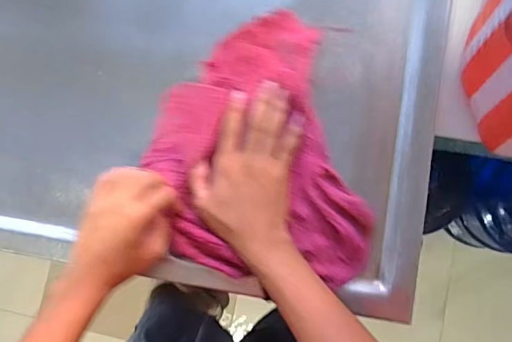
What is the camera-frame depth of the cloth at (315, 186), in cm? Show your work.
Edge pixels: (245, 22), (245, 276)
Actual span across the view ≈ 27.8 cm
Span in the image = 276 − 22 = 254 px
Focal length ≈ 450 px
Distance = focal length × actual span / span in the image = 450 × 27.8 / 254 = 49.3 cm
